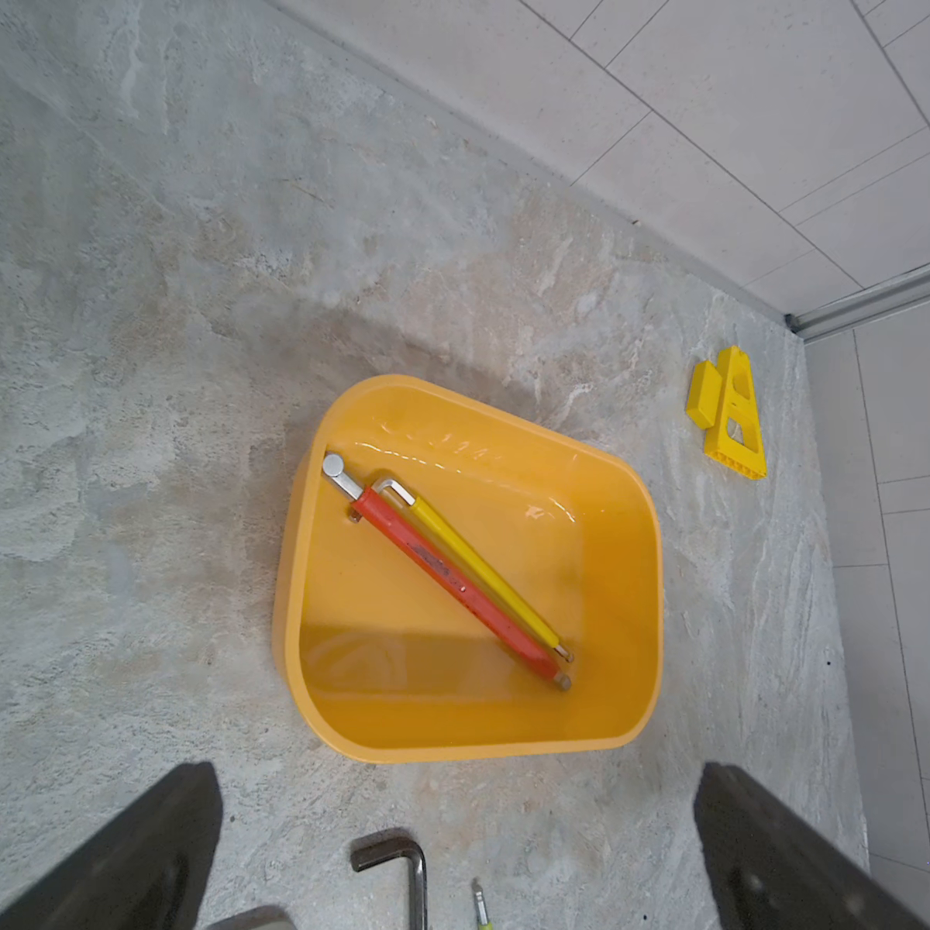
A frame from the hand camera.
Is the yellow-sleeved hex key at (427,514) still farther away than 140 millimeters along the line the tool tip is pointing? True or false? true
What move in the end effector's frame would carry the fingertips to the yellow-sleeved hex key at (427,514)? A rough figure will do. left by 19 millimeters, down by 66 millimeters, forward by 209 millimeters
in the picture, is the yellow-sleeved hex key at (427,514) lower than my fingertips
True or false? false
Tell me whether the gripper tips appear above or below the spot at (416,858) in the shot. above
